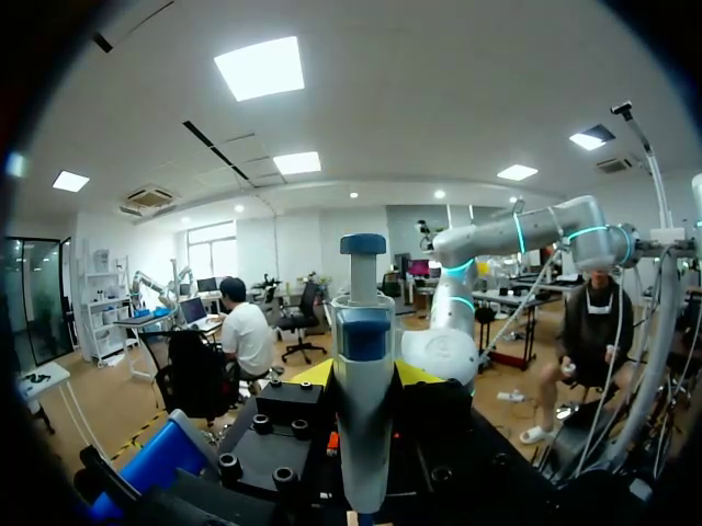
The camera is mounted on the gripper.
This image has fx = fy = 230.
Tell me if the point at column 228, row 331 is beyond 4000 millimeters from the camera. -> no
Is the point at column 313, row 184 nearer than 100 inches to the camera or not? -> no
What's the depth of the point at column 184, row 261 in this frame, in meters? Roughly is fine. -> 4.75 meters
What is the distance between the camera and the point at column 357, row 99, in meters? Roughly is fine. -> 1.67 meters
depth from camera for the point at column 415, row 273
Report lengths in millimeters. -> 5305 millimeters
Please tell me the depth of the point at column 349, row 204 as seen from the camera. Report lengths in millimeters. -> 5143 millimeters
